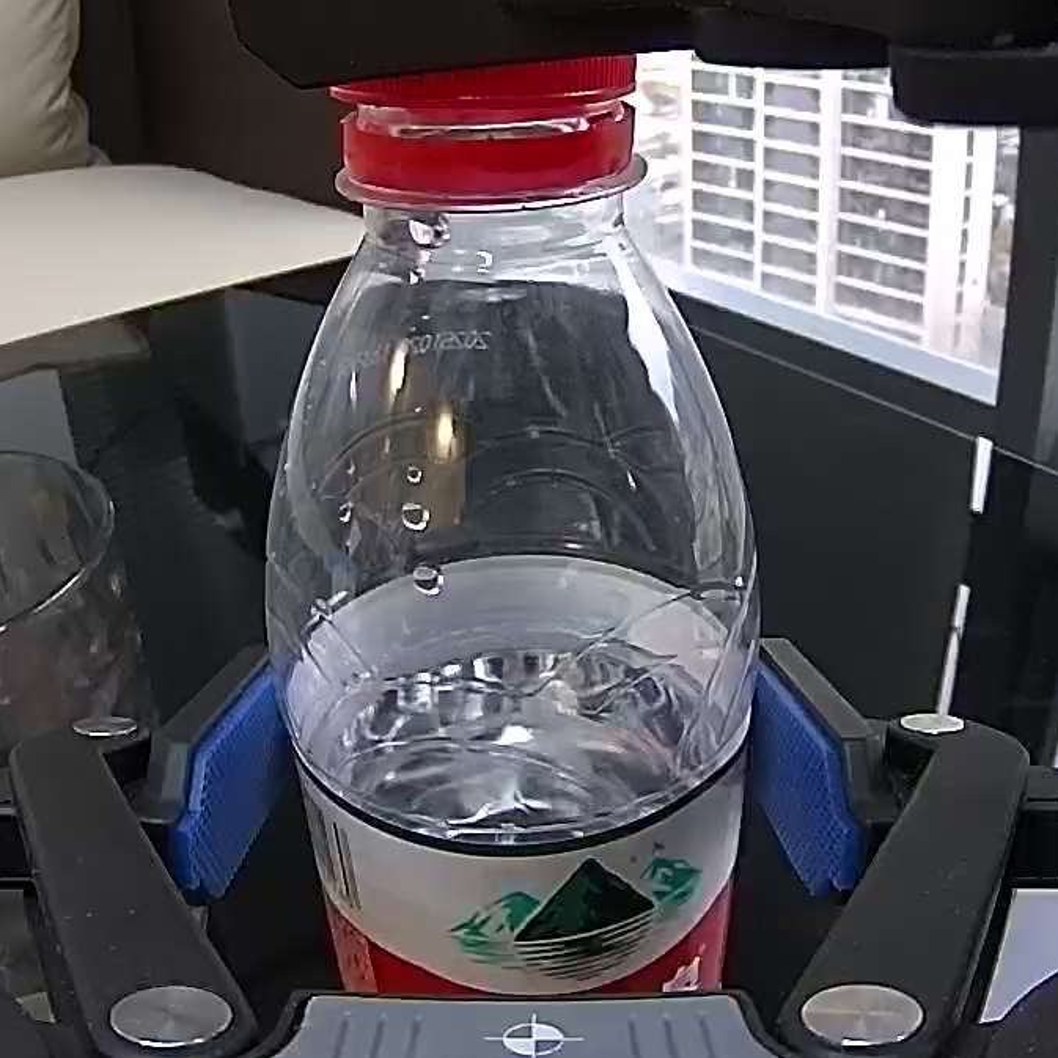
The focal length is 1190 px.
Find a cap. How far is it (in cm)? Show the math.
Location: (480, 113)
Endpoints: (341, 153), (634, 123)
Span in the image = √((634 − 341)² + (153 − 123)²) = 295 px
Physical span ≈ 3.1 cm
Depth = focal length × physical span / span in the image = 1190 × 3.1 / 295 = 12.5 cm
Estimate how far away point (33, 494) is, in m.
0.220
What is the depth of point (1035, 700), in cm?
29.8
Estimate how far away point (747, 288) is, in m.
1.715
